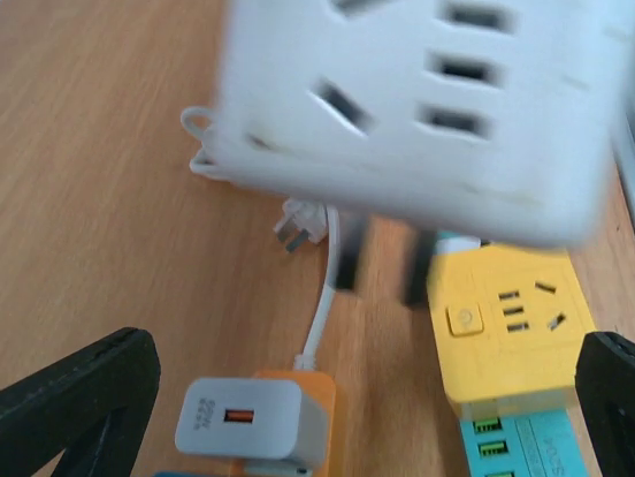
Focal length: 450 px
For an observer opposite the camera and looking at it, does the plug at [293, 233] appear to the left of the yellow power strip at [512, 323]?
Answer: No.
Were this image turned on its side counterclockwise, would the plug at [293, 233] be shown below or above the yellow power strip at [512, 323]?
Answer: Below.
Suppose the plug at [293, 233] and the yellow power strip at [512, 323] were shifted, keeping their distances from the camera, so it looked straight through both. Which would be at the back, the plug at [293, 233] or the yellow power strip at [512, 323]?
Answer: The plug.
If both were identical tools, which would look smaller to this wrist camera, the plug at [293, 233] or the white charger at [242, 422]?
Answer: The plug.
